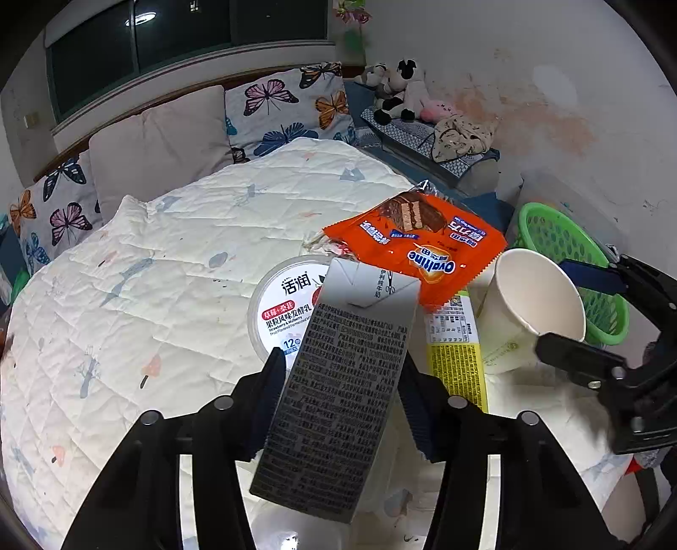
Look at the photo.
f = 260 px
Checking: how far is the spot at pixel column 170, row 145 from my camera right now?
69.0 cm.
Checking: how far is the spot at pixel column 438, row 312 from my camera right now?
15.0 cm.
Checking: how far is the spot at pixel column 499, row 250 from my camera right now?
15.1 cm.
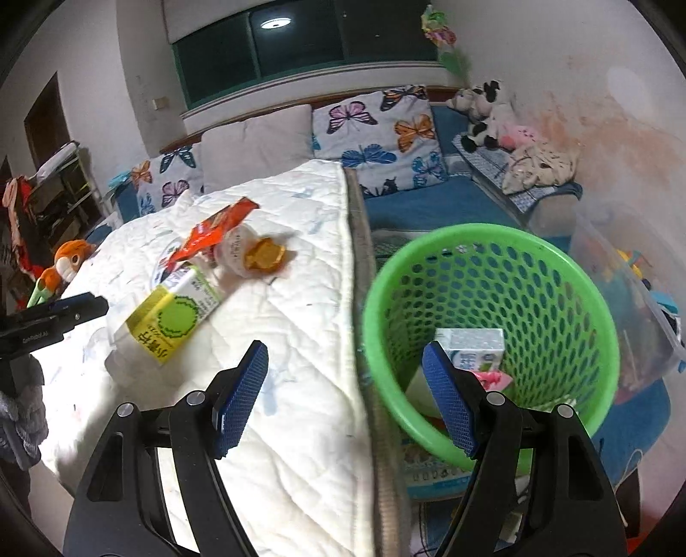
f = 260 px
Checking: how far is the spot at pixel column 407, row 89 from my camera right now?
95.3 cm.
Checking: how far is the spot at pixel column 358, row 333 from my camera right now?
22.7 cm.
Checking: how far is the spot at pixel column 182, row 116 from my camera right now?
155.9 cm.
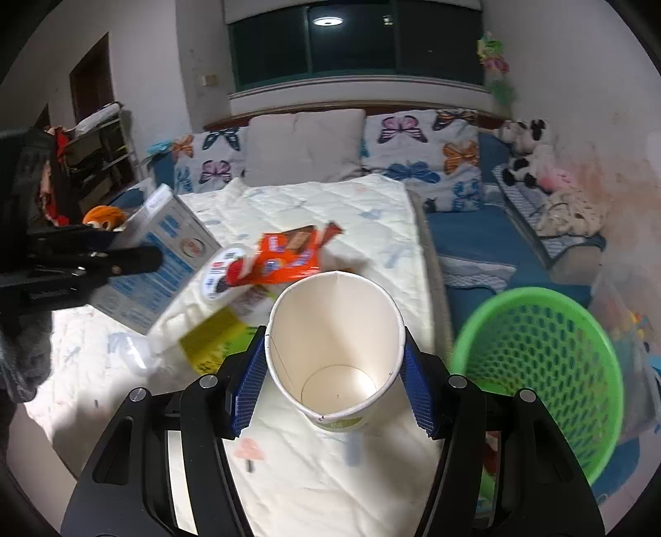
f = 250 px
Checking: how far is the spot at pixel column 253, row 148 from my camera right now?
113.4 cm.
Checking: how far is the spot at pixel column 316, row 343 from my camera right now?
15.2 cm.
Checking: how far is the spot at pixel column 296, row 174 from my camera right now?
110.5 cm.
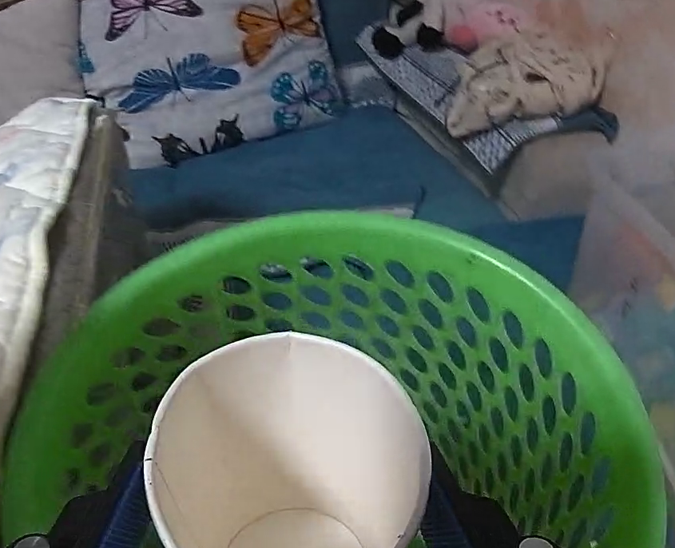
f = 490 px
Checking: how far is the spot at pixel column 225, row 317 from my camera right now?
26.4 cm.
Checking: how far is the spot at pixel column 114, row 89 from my camera right now?
96.7 cm.
Checking: how far is the spot at pixel column 327, row 114 from my camera right now?
115.3 cm.
